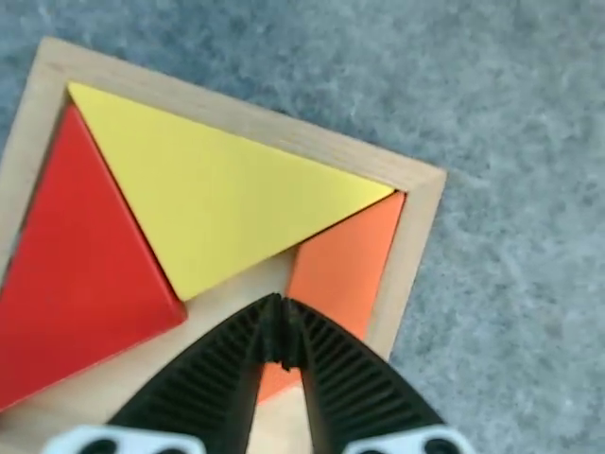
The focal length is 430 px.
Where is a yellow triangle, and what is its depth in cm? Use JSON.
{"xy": [218, 194], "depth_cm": 11.2}
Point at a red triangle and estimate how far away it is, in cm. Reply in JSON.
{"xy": [77, 256], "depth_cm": 11.2}
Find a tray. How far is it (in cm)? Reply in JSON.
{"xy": [421, 202], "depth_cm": 11.4}
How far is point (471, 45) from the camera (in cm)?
12.0
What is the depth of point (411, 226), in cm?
11.4
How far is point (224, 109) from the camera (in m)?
0.109
